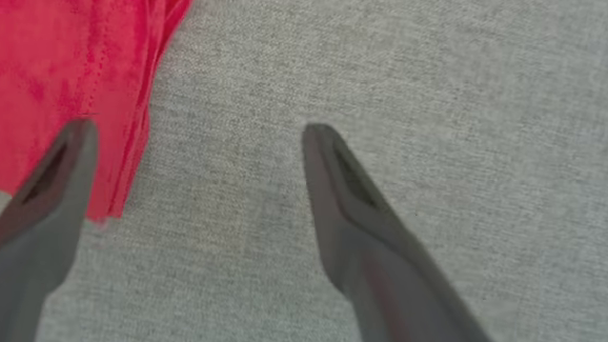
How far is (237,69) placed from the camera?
15.5 centimetres

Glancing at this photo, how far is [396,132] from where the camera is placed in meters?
0.17

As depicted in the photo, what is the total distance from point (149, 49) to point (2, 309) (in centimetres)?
9.6

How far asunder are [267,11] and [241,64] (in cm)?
1.8

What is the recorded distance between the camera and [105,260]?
6.42 inches

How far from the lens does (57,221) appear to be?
76mm

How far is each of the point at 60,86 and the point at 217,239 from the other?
69 mm

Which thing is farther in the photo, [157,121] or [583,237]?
[583,237]

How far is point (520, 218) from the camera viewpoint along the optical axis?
0.19m

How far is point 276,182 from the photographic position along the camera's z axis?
16.7cm

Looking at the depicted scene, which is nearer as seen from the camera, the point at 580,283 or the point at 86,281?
the point at 86,281

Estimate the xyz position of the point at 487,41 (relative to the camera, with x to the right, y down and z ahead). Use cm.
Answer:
(5.5, -4.0, 17.2)

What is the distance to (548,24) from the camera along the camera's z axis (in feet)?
0.58

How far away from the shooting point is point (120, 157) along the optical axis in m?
0.15

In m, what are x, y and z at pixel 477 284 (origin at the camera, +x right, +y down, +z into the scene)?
(0.053, 0.035, 0.191)

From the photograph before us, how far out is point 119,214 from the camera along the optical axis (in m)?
0.16

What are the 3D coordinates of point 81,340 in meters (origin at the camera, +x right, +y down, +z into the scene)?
(-0.073, 0.057, 0.170)

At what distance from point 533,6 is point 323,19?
0.07 m

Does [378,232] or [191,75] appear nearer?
[378,232]

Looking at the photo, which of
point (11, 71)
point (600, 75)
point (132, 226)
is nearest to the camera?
point (11, 71)

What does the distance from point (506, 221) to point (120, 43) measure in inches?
5.27

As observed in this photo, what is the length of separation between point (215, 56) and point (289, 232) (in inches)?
2.38

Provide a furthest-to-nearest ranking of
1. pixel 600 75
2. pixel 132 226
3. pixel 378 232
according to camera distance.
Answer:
pixel 600 75
pixel 132 226
pixel 378 232
